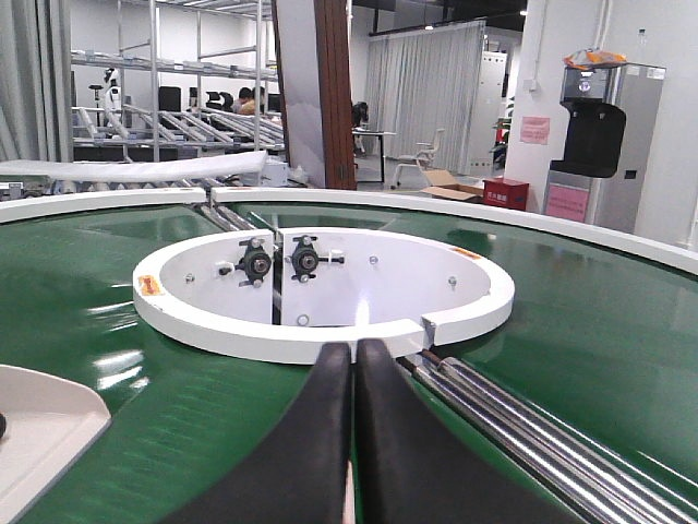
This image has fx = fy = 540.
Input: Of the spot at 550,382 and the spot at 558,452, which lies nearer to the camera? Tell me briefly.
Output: Should be the spot at 558,452.
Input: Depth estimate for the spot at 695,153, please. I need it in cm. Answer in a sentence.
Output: It's about 323.9cm away.
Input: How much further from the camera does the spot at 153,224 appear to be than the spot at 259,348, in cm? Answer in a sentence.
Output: The spot at 153,224 sits 65.4cm further back.
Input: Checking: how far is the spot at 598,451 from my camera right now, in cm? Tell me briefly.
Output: Looks like 54.4cm.
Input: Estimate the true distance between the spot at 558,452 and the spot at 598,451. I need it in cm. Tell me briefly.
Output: About 4.2cm, straight-line.
